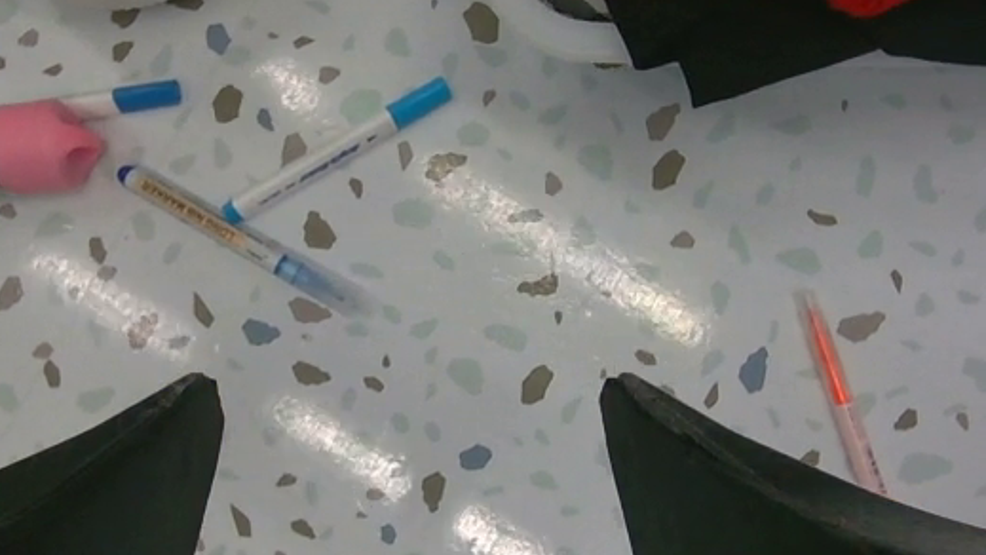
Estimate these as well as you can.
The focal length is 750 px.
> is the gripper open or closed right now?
open
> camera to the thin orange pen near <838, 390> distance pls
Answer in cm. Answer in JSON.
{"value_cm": 34.4}
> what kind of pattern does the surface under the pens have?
speckled, terrazzo-like chips
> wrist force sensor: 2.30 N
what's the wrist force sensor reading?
the wrist force sensor reads 2.30 N.
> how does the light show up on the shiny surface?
as bright, streaky white reflections
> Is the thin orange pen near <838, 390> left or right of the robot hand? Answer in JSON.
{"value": "right"}
